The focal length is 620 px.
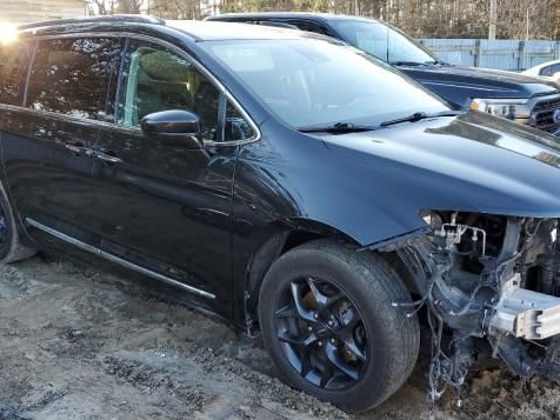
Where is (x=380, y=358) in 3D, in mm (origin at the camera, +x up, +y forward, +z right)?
(-668, 2782, 454)

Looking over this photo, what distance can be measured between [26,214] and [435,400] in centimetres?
336

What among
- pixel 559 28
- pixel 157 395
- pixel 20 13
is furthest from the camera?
pixel 559 28

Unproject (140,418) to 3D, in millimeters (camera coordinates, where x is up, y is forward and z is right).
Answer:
(-1036, 3082, -693)

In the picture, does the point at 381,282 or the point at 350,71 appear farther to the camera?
the point at 350,71

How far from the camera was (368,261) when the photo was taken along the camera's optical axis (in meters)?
2.82

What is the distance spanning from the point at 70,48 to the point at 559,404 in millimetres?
3739

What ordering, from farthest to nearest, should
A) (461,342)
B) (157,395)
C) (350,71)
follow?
(350,71), (157,395), (461,342)

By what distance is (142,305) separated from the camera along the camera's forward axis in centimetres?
443

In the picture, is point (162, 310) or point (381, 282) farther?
point (162, 310)

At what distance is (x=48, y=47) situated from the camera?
14.9ft

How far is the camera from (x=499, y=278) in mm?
2572

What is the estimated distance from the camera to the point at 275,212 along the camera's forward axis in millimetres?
3044

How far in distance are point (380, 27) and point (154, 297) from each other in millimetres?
5336

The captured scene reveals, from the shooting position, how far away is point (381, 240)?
2678mm

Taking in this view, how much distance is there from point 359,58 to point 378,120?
102 centimetres

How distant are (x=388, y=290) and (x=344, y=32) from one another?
558 cm

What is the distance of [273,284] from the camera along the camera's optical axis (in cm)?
312

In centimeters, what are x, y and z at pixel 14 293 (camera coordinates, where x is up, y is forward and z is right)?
(-64, 476, -202)

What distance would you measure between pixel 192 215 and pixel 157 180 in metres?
0.33

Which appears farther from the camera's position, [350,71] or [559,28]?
[559,28]

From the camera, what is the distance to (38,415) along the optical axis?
10.2ft

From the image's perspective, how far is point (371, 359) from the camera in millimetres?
2827
